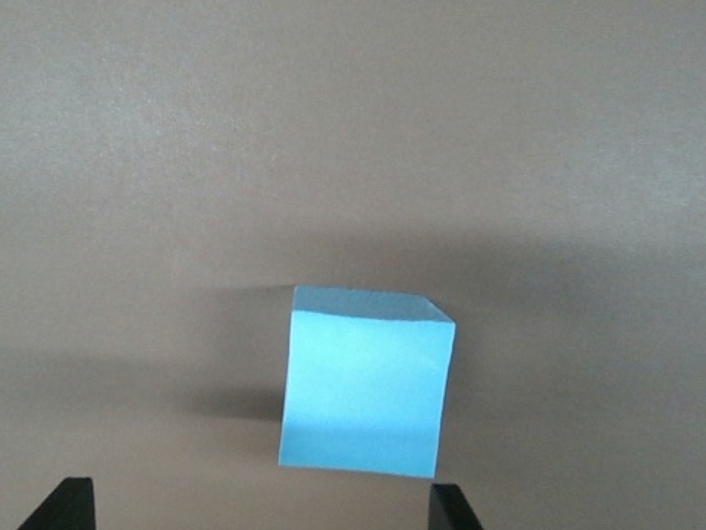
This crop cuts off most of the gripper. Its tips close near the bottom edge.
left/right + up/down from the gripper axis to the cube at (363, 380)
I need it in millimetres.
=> right 34 and up 30
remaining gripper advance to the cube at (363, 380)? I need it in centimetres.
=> 4.3
